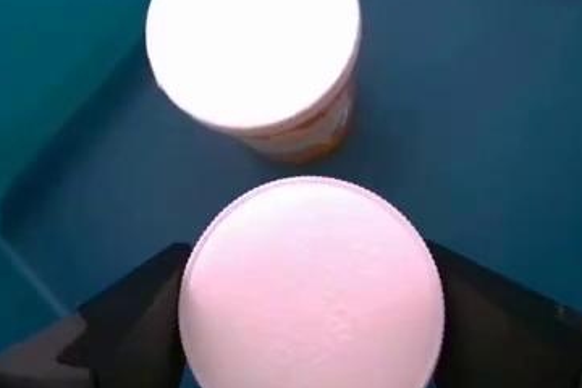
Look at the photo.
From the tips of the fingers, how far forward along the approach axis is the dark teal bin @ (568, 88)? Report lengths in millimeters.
roughly 64 mm

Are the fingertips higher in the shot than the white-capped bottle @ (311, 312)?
yes

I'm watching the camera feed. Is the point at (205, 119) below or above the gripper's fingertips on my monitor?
above

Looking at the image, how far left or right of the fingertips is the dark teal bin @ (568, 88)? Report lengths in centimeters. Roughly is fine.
right 9 cm

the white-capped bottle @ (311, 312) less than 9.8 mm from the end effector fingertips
no

